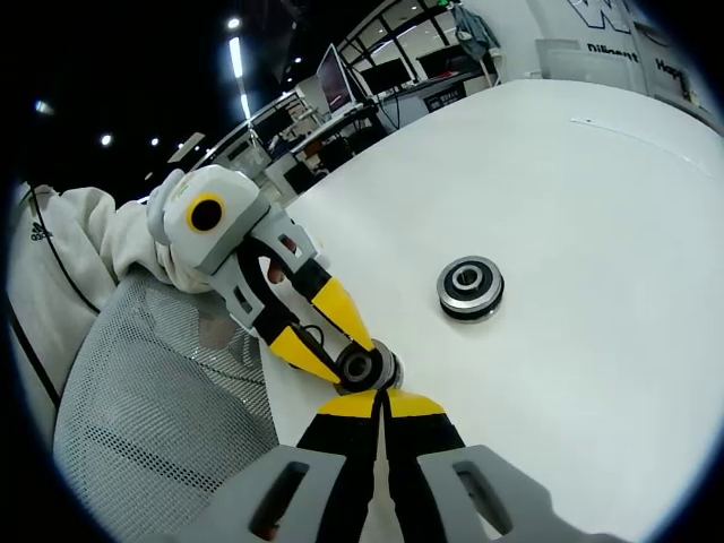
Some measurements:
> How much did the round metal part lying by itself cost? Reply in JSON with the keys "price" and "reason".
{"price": null, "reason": "The photo can't show what the part cost."}
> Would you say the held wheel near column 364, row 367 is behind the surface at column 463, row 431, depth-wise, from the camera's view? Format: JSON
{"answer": true}
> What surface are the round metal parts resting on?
A smooth white tabletop
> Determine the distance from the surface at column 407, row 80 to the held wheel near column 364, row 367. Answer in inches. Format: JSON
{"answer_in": 120.7}
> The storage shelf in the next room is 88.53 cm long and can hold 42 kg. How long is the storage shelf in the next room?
The storage shelf is 88.53 cm long.
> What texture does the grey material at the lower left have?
A fine mesh
